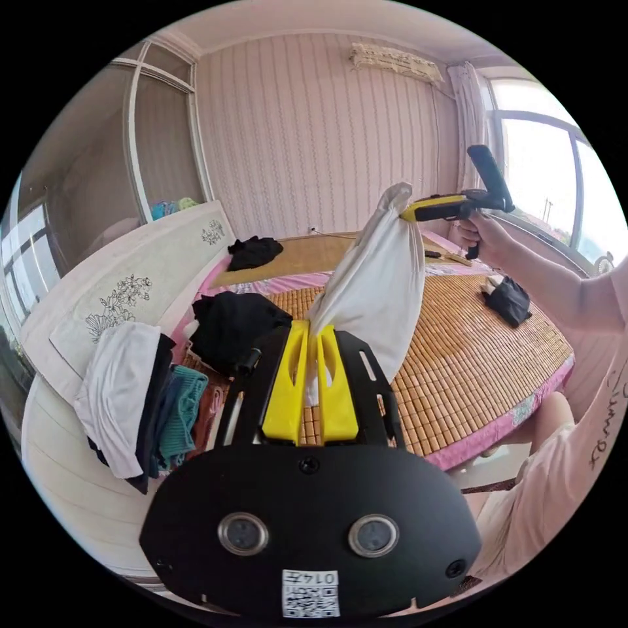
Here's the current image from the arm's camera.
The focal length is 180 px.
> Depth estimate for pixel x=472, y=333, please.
62.4 cm
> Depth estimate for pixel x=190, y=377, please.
40.3 cm
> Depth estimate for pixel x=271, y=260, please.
140.2 cm
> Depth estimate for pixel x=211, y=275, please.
126.6 cm
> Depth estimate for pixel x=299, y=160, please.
135.9 cm
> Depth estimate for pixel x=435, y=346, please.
61.4 cm
